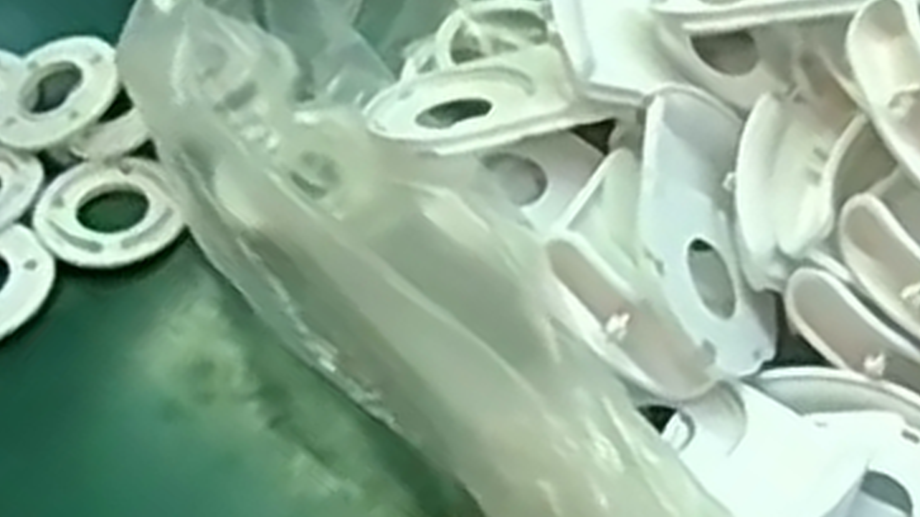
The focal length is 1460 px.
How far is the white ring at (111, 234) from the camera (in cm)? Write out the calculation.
Endpoints: (30, 219), (184, 220)
Physical size ~ 4.7 cm
Size in pixels = sqrt((184 - 30)**2 + (220 - 219)**2) = 154 px
Depth = focal length * physical size / size in pixels = 1460 * 4.7 / 154 = 44.6 cm
